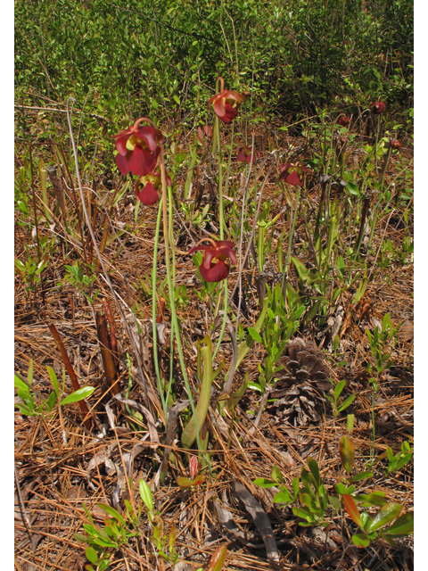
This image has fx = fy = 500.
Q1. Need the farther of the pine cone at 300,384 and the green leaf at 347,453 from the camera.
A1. I think the pine cone.

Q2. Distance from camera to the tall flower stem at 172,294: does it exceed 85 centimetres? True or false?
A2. False

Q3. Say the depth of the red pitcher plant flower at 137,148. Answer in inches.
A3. I'd estimate 23.2 inches.

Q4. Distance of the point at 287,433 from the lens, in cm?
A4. It's roughly 82.6 centimetres from the lens.

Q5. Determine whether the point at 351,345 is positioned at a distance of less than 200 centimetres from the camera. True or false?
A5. True

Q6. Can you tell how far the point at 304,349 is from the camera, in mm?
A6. Estimated at 880 millimetres.

